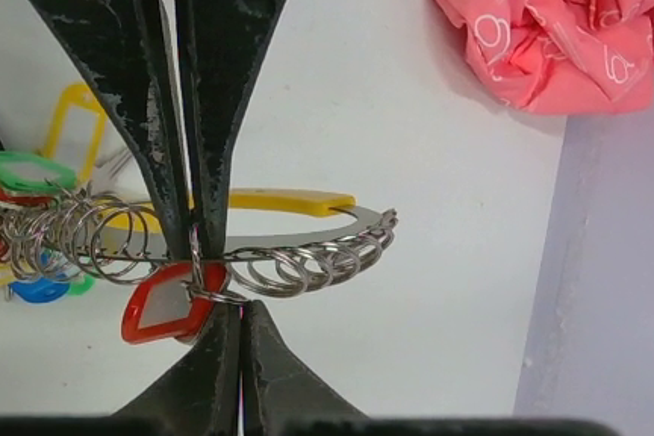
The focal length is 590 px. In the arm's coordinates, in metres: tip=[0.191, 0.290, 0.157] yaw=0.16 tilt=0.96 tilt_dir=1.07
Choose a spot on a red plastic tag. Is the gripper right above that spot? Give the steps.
Red plastic tag: pixel (161, 311)
Spot straight below the gripper: (18, 235)
Gap right in the image ≈ -0.010 m (as if seen from straight overhead; perspective puts the point's pixel right of the landing spot)
Gap up in the image ≈ -0.003 m
Image right, in the arm's axes = (cos(yaw), sin(yaw)) = (cos(0.16), sin(0.16)) = (0.987, 0.159)
Image up, in the arm's axes = (-sin(yaw), cos(yaw)) = (-0.159, 0.987)
Move = gap right × image right + gap up × image up = -0.010 × (0.987, 0.159) + (-0.003) × (-0.159, 0.987) = (-0.009, -0.005) m
Goal = tip + move = (0.191, 0.290) + (-0.009, -0.005) = (0.182, 0.285) m
Length of the move = √((-0.009)² + (-0.005)²) = 0.010 m
Lined up (within 0.02 m)? 0.010 < 0.02, so yes
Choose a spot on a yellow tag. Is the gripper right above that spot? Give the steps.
Yellow tag: pixel (76, 94)
Spot straight below the gripper: (18, 235)
Gap right in the image ≈ 0.029 m
Gap up in the image ≈ 0.061 m
Image right, in the arm's axes = (cos(yaw), sin(yaw)) = (cos(0.16), sin(0.16)) = (0.987, 0.159)
Image up, in the arm's axes = (-sin(yaw), cos(yaw)) = (-0.159, 0.987)
Move = gap right × image right + gap up × image up = 0.029 × (0.987, 0.159) + 0.061 × (-0.159, 0.987) = (0.019, 0.065) m
Goal = tip + move = (0.191, 0.290) + (0.019, 0.065) = (0.210, 0.355) m
Length of the move = √(0.019² + 0.065²) = 0.068 m
Lined up (within 0.02 m)? 0.068 ≥ 0.02, so no
